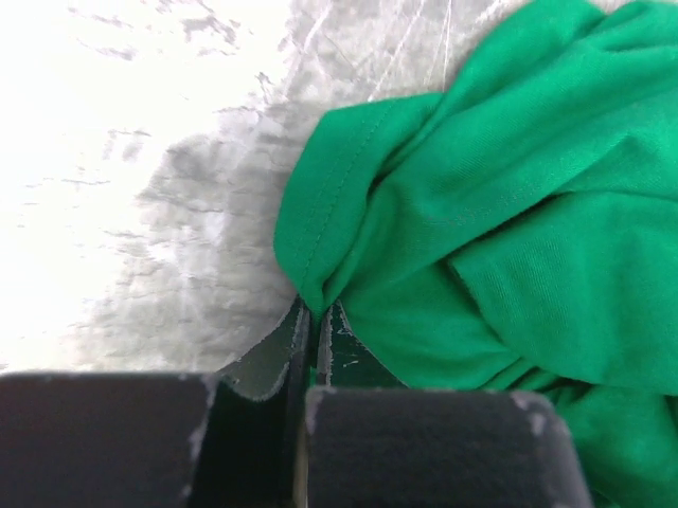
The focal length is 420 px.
Looking at point 552,42 and point 51,202, the one further back is point 552,42.
A string stretched from point 430,194 to point 489,106 would measure 3.6 centimetres.
Looking through the camera, point 489,106 is about 13.7 centimetres away.
For point 302,331 versus point 584,379, the deeper object is point 584,379.
